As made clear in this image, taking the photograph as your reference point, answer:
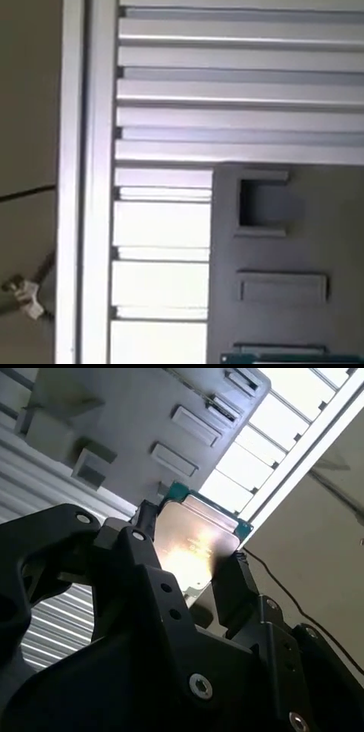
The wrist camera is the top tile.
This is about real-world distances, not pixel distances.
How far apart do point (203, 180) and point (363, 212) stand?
10.6 cm

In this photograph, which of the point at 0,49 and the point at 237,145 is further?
the point at 0,49

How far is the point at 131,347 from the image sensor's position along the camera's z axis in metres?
0.401

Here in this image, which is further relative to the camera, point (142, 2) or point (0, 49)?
point (0, 49)

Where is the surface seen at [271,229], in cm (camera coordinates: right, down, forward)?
(5.2, 2.8, 35.3)

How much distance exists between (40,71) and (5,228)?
327 mm

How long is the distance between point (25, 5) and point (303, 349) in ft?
3.715

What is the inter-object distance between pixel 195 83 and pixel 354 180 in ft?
0.398

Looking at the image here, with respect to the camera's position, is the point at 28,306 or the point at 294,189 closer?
the point at 294,189

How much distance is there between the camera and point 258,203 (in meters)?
0.392

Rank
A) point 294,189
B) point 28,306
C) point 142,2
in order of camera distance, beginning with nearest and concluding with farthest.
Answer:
point 294,189
point 142,2
point 28,306

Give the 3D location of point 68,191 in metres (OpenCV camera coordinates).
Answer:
(-0.073, 0.007, 0.413)

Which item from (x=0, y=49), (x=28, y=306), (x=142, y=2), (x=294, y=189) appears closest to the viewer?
(x=294, y=189)

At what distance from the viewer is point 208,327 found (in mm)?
387

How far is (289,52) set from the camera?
40.4cm

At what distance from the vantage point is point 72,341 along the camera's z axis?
0.403m

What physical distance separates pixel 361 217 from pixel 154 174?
13.8 cm

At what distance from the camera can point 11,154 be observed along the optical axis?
130.3cm

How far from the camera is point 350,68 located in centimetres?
39.8

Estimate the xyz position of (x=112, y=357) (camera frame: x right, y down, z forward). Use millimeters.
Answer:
(-46, 116, 402)

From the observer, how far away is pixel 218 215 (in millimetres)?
393

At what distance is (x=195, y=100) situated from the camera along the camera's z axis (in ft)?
1.347

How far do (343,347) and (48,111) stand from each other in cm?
102.5
